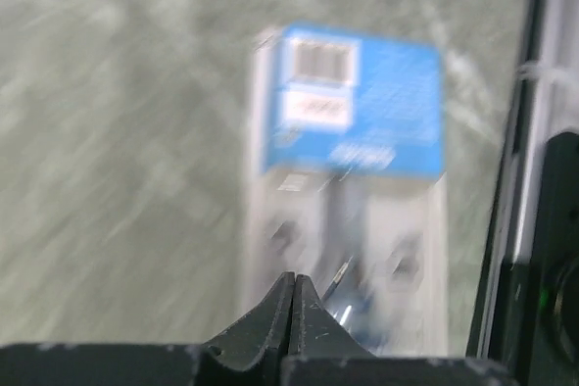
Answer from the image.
[request] Compute the distance from the fingertips to the blister pack located at (343,196). (in cm)
[reply] 6.2 centimetres
